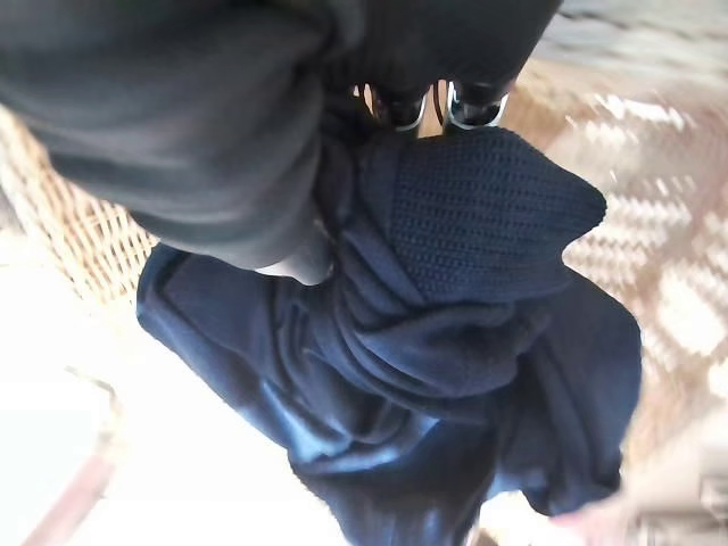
Query: Figure out whether the spot at pixel (613, 137) or the spot at pixel (476, 375) is nearer the camera. Answer in JSON.
Result: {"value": "spot at pixel (476, 375)"}
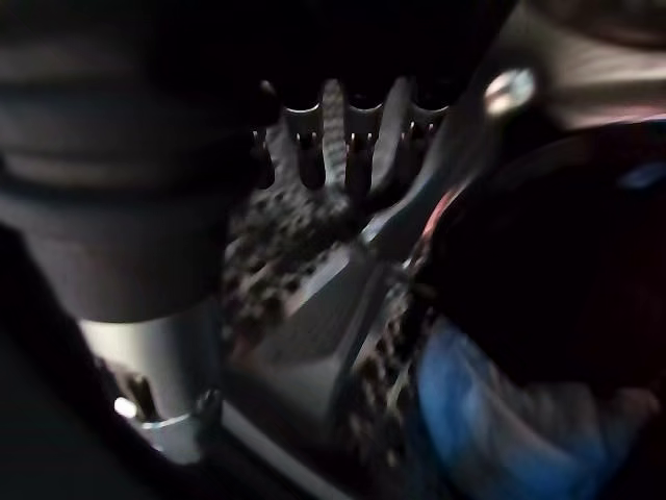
Query: Figure out whether the spot at pixel (629, 43) or the spot at pixel (149, 388) is nearer the camera. Answer in JSON.
Result: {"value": "spot at pixel (149, 388)"}
